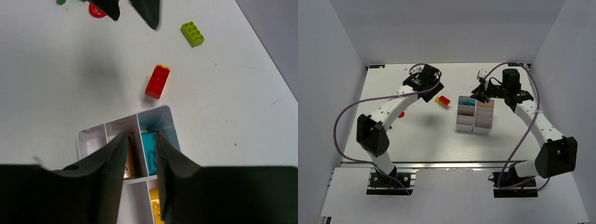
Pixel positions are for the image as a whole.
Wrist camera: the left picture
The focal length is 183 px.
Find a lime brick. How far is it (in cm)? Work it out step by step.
Pixel: (193, 34)
Edges: (184, 23), (199, 45)
Size in pixels = sqrt((199 - 184)**2 + (45 - 23)**2) = 27 px
Actual size ~ 6.9 cm
Distance = focal length * actual size / size in pixels = 183 * 6.9 / 27 = 46.8 cm
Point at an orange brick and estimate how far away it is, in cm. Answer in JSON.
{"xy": [130, 163], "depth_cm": 33.6}
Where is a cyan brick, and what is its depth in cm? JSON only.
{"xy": [150, 152], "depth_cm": 28.9}
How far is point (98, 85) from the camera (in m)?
0.408
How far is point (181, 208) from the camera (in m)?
0.049
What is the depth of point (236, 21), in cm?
52.7
